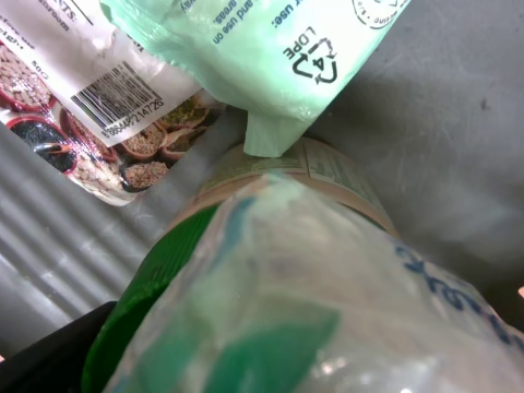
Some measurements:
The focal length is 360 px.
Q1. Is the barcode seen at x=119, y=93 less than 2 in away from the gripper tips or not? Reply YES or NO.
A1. NO

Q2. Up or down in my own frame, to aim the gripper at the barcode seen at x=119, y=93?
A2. up

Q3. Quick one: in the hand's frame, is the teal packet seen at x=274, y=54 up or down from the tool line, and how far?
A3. 2.6 in up

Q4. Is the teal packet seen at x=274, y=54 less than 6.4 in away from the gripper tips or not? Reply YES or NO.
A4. YES

